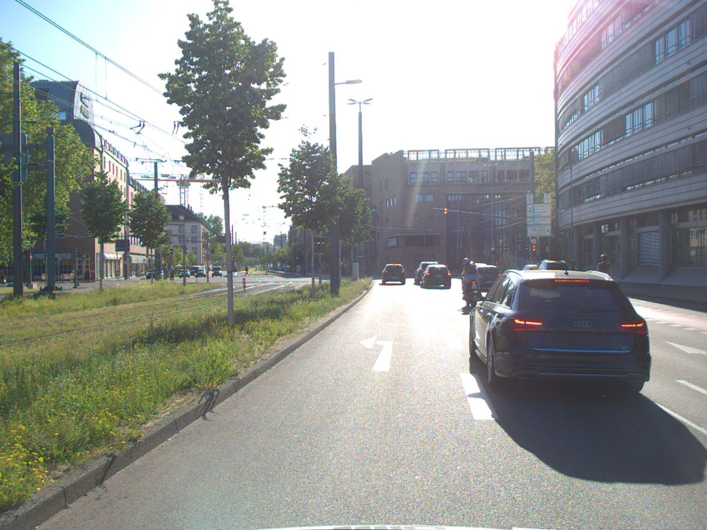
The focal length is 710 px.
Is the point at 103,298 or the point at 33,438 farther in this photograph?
the point at 103,298

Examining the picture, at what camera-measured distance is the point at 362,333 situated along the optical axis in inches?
626

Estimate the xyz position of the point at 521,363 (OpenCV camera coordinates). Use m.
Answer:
(1.85, 1.03, 7.85)

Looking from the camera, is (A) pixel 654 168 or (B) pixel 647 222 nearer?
(A) pixel 654 168

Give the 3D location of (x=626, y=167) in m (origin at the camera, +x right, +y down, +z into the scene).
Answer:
(17.51, -5.95, 45.72)

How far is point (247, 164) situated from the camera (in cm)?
1380

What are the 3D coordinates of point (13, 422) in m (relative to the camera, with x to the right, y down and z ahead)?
(-2.90, 1.28, 6.08)

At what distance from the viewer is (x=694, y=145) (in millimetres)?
37376

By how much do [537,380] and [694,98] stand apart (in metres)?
34.3

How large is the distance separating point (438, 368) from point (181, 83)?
6.82 metres

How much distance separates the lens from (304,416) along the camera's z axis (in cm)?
735

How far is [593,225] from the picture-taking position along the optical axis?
5379cm

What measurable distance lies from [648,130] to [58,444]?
141 feet

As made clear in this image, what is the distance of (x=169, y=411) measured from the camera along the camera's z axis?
684 centimetres

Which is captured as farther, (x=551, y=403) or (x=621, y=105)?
(x=621, y=105)

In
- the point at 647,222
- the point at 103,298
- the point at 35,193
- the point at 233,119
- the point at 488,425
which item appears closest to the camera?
the point at 488,425

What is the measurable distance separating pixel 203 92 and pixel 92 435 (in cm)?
860

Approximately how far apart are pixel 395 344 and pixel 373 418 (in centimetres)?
648

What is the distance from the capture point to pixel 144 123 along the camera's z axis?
2942 centimetres

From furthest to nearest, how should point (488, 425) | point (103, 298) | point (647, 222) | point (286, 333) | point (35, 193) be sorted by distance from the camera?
point (35, 193) > point (647, 222) > point (103, 298) > point (286, 333) > point (488, 425)

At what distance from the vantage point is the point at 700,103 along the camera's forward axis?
36.6m

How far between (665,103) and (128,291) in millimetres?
31871

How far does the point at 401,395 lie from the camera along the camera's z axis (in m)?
8.46
